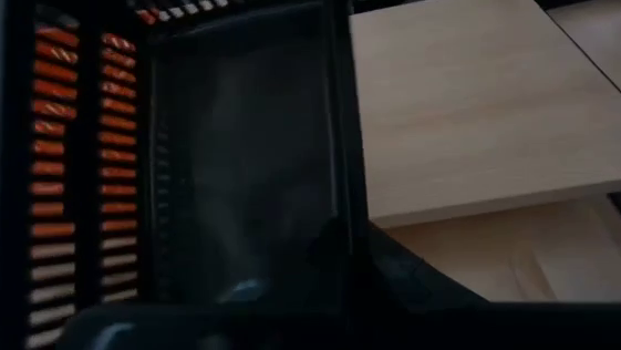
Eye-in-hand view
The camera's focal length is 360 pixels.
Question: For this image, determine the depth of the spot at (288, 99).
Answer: Around 15.9 cm.

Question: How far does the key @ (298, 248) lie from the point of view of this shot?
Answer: Key not visible.

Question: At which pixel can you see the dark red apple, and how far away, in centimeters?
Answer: Not found.

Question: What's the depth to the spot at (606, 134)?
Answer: Around 17.8 cm.

